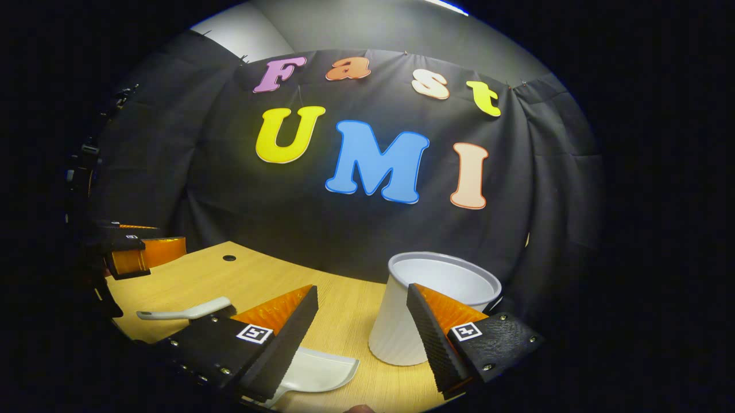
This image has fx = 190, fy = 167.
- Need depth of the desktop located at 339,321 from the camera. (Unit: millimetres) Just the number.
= 390
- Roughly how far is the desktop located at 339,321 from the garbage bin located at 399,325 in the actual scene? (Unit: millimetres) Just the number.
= 233
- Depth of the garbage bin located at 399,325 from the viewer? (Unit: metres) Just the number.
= 0.23
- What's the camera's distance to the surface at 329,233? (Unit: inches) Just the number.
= 26
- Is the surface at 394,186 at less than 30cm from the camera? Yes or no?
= no
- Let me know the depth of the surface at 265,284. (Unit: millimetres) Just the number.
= 452
